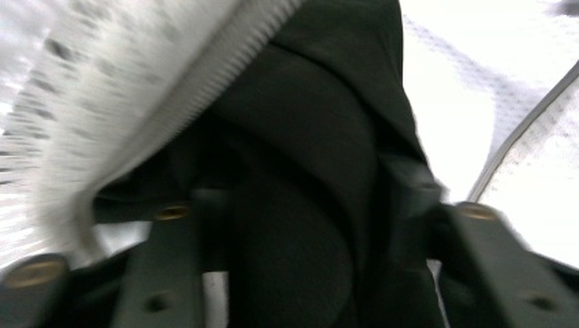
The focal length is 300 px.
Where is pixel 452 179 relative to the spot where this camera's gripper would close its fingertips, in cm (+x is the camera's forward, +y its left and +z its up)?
(4.4, -7.6, -0.6)

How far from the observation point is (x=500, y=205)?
0.153 metres

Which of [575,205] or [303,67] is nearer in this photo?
[303,67]

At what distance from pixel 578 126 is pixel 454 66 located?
0.261 ft

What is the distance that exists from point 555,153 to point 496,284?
16.8 cm

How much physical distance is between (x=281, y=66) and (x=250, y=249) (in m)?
0.047

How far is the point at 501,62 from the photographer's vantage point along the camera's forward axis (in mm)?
194

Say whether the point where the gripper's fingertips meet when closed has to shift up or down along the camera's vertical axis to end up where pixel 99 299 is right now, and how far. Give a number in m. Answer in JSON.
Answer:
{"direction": "down", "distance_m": 0.026}

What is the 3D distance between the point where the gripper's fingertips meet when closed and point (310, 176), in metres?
0.037

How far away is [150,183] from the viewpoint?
3.69 inches

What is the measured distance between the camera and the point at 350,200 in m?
0.075

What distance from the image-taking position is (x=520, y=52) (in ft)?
0.654

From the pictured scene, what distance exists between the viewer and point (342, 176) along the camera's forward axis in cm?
7.5

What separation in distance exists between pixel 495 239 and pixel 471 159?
11.7 cm

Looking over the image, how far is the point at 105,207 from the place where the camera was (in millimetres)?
95

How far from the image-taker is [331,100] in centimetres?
7.7

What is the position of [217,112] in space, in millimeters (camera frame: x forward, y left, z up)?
(78, 19, 14)

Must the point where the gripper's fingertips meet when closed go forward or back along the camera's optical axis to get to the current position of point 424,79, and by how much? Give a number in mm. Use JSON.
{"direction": "forward", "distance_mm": 72}

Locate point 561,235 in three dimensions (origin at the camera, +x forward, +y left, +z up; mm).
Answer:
(148, -137, -36)

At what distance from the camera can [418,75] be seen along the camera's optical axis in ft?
0.607

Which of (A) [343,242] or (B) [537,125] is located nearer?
(A) [343,242]

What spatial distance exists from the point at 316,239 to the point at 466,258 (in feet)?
0.103

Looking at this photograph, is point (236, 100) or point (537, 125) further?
point (537, 125)

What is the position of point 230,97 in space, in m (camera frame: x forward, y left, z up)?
(0.077, 0.015, 0.017)

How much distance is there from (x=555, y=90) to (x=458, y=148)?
0.282ft
